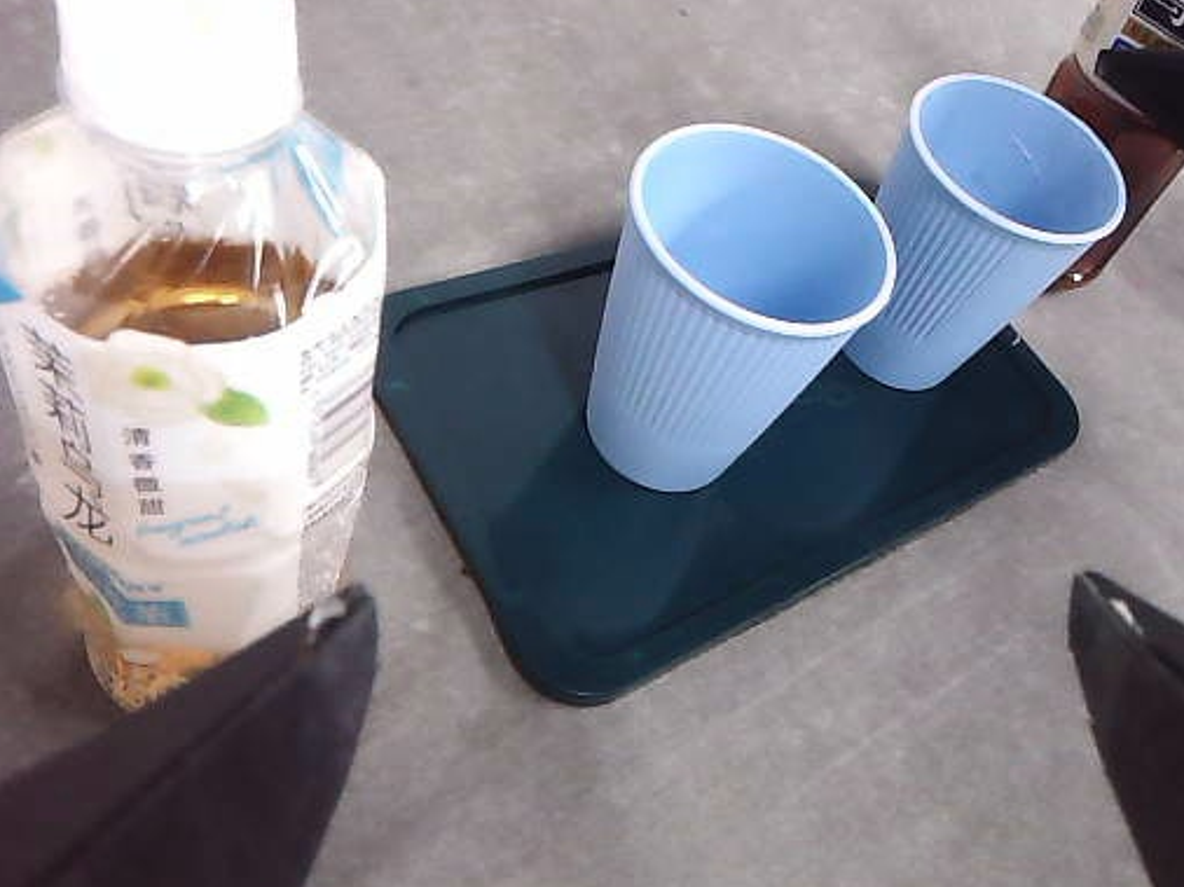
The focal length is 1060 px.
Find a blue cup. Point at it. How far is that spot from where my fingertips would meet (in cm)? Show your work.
Where the fingertips would meet: pixel (735, 610), depth ≈ 12.3 cm
Blue cup: pixel (752, 258), depth ≈ 36.4 cm
Forward = object depth − fingertip depth = 36.4 − 12.3 = 24.1 cm
Right of the fingertips ≈ 0.8 cm
Down from the fingertips ≈ -6.3 cm
Distance = √(forward² + right² + down²) = √(24.1² + 0.8² + (-6.3)²) = 24.9 cm
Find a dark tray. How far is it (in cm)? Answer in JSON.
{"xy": [607, 576], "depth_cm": 34.7}
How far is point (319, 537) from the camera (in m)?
0.228
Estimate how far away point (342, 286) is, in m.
0.174
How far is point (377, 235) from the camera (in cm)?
18.5
